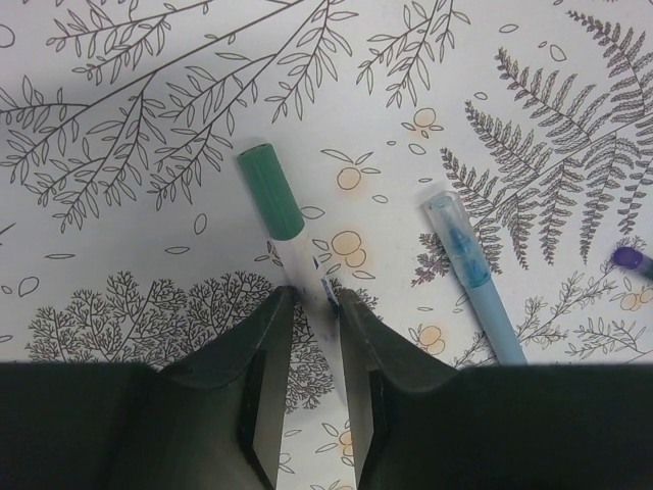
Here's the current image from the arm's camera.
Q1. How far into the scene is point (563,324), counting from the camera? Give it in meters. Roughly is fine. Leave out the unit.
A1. 0.19

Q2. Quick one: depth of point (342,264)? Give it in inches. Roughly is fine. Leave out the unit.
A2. 6

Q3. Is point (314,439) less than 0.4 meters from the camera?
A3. yes

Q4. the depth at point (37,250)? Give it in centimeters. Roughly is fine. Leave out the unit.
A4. 13

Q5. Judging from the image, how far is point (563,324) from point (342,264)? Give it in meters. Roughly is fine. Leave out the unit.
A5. 0.12

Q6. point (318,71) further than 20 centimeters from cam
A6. no

